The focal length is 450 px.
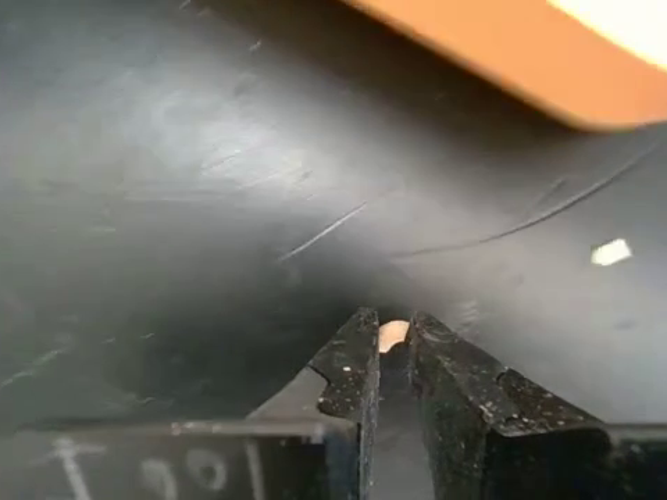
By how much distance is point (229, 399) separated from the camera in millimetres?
117

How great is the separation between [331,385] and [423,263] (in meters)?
0.063

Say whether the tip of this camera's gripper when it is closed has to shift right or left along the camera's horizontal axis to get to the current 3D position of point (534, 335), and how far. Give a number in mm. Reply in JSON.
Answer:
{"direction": "right", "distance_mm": 42}

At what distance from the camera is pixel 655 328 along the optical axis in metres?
0.130

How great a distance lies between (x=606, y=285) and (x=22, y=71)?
0.167 metres

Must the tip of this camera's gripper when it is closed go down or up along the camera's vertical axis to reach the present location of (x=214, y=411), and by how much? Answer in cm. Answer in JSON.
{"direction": "down", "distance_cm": 2.3}

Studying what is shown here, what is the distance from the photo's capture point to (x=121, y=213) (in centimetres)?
11.5

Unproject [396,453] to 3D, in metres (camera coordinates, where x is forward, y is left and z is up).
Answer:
(0.121, -0.017, -0.055)

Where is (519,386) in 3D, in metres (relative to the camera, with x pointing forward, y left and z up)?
(0.066, -0.028, -0.021)

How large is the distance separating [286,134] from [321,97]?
0.045 feet

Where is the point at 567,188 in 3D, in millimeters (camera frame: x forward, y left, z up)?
(128, -68, 18)

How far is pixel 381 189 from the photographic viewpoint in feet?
0.401

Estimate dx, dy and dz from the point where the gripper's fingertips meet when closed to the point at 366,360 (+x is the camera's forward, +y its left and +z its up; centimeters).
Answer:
(-3.1, 1.0, 0.0)

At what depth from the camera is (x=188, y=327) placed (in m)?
0.116

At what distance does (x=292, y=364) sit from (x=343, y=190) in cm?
4.8

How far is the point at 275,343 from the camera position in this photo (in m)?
0.119

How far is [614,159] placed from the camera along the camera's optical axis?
0.130 m

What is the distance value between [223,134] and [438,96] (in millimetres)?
59

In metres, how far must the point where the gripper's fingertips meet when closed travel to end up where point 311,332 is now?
0.024

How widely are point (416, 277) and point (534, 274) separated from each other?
0.035m

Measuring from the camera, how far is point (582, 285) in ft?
0.420

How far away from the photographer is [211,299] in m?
0.117
